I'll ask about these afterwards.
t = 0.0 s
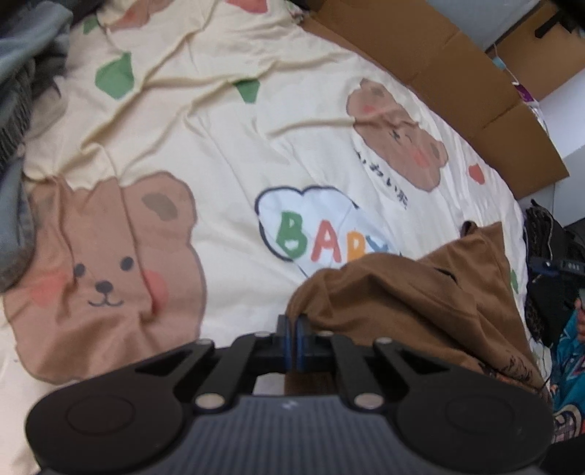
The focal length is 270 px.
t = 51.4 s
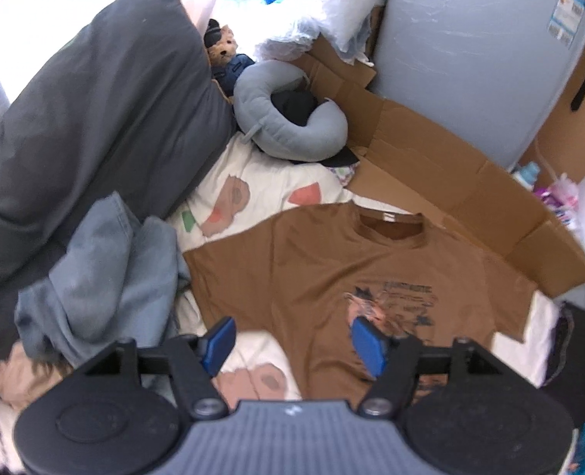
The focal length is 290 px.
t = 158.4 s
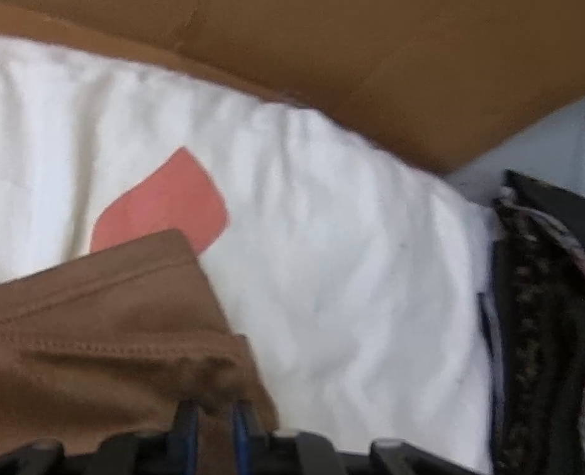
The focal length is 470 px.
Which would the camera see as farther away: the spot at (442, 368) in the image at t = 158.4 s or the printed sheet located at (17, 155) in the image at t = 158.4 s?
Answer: the spot at (442, 368) in the image at t = 158.4 s
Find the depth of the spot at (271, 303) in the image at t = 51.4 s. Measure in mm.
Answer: 502mm
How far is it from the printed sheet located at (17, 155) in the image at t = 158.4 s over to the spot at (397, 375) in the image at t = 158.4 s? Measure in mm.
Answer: 228mm
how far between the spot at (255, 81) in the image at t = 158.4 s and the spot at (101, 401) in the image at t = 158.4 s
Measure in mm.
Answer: 231mm
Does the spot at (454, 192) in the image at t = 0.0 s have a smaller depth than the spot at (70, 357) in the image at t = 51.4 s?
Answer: no
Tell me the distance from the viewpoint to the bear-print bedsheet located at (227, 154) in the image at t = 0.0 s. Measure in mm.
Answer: 233mm
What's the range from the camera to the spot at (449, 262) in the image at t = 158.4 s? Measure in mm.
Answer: 301mm
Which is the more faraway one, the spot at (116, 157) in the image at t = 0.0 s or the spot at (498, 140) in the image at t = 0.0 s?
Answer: the spot at (498, 140) in the image at t = 0.0 s
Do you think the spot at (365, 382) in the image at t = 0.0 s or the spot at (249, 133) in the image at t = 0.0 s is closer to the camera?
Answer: the spot at (365, 382) in the image at t = 0.0 s
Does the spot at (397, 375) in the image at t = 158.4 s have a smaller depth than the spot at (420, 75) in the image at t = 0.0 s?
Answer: yes
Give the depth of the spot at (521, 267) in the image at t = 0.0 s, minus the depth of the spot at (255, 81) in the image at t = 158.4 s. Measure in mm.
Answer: 145mm
